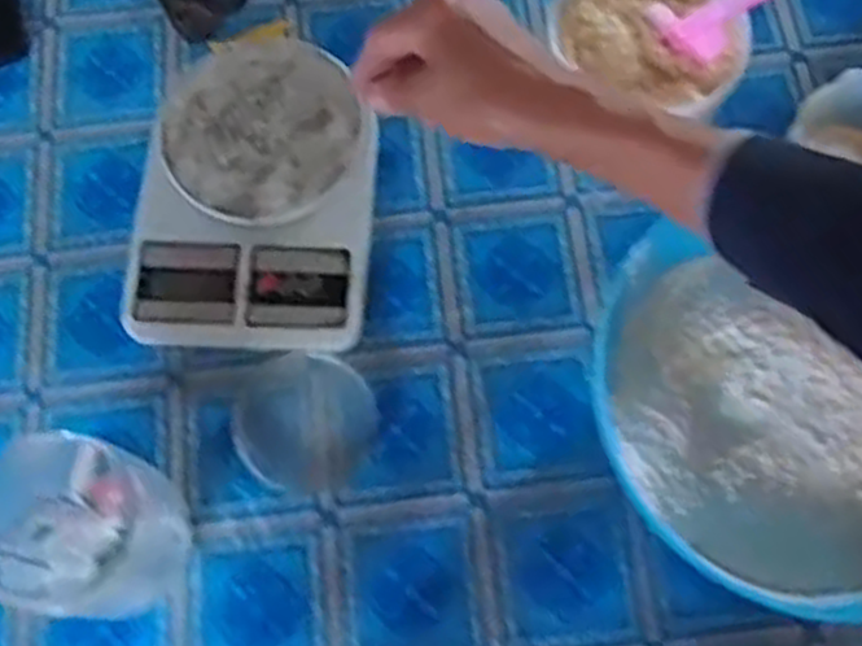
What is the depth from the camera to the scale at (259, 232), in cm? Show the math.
Opposite edges: (255, 34), (255, 353)
Real size across the view ≈ 22.5 cm
Size in pixels = 353 - 34 = 319 px
Focal length ≈ 960 px
Depth = focal length * real size / size in pixels = 960 * 22.5 / 319 = 67.7 cm
